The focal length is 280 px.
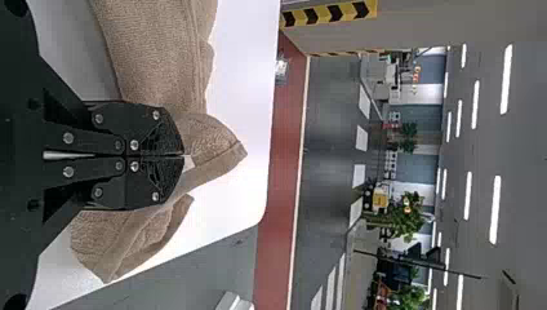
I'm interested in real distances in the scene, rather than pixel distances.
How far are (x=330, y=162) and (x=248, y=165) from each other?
413.0 cm

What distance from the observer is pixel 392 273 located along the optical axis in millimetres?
12540

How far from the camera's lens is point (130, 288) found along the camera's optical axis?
47.96 inches

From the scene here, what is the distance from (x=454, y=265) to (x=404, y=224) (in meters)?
1.96

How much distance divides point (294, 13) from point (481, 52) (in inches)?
299.52

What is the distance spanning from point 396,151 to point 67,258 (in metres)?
14.39

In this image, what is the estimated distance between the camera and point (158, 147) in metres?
0.20

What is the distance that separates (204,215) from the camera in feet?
1.31

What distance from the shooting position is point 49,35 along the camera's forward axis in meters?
0.22

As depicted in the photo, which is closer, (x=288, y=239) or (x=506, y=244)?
(x=288, y=239)

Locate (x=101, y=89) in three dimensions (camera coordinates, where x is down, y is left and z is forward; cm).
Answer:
(-6.0, 16.4, 25.9)

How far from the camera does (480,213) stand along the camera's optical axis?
6.24 meters

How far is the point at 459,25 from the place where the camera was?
2.07 m

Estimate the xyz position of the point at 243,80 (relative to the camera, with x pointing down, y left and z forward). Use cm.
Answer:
(-12.1, 5.7, 46.6)

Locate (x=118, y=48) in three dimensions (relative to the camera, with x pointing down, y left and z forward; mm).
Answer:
(-93, 141, 246)

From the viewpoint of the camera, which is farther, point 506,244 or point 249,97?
point 506,244

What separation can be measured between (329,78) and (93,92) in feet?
13.47

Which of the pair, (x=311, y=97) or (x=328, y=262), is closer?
(x=311, y=97)

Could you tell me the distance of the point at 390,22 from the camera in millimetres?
2135

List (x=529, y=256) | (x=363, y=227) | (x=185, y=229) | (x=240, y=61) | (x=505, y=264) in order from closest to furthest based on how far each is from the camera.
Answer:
(x=185, y=229) < (x=240, y=61) < (x=529, y=256) < (x=505, y=264) < (x=363, y=227)

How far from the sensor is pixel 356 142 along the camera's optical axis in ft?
21.77

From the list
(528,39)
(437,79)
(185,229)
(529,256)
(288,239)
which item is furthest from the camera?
(437,79)

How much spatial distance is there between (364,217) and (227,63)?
853.0 cm
